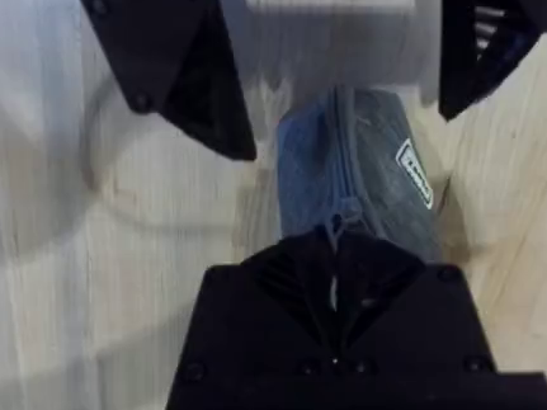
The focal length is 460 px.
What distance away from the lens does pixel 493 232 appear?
1.008 feet

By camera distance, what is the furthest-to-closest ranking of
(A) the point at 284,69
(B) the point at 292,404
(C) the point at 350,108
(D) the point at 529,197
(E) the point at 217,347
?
1. (D) the point at 529,197
2. (A) the point at 284,69
3. (C) the point at 350,108
4. (E) the point at 217,347
5. (B) the point at 292,404

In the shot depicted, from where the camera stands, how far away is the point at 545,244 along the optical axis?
309 millimetres

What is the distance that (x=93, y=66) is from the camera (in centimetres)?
27.8

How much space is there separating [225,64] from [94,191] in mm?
153

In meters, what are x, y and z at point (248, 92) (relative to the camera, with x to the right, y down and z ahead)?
(-0.014, -0.067, 0.279)

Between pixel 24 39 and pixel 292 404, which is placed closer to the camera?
pixel 292 404

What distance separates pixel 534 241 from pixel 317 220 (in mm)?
196

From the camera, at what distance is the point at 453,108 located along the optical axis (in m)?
0.218

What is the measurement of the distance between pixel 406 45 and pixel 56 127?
0.695 feet

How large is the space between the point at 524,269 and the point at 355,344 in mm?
246

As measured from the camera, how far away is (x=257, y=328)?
0.143 m

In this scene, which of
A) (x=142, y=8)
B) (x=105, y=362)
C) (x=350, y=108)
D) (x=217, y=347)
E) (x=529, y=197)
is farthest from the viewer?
(x=105, y=362)

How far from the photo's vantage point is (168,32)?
0.557ft

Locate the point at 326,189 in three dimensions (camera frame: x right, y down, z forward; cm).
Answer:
(2.4, -0.7, 20.5)

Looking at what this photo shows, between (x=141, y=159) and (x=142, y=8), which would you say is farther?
(x=141, y=159)

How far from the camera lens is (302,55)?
0.269m

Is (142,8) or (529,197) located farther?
(529,197)

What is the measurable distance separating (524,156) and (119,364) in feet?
1.063

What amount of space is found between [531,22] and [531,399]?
5.65 inches

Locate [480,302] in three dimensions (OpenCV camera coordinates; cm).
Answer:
(15.3, 7.3, 32.9)

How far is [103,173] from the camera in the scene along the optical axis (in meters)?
0.303

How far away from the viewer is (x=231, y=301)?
0.506 ft
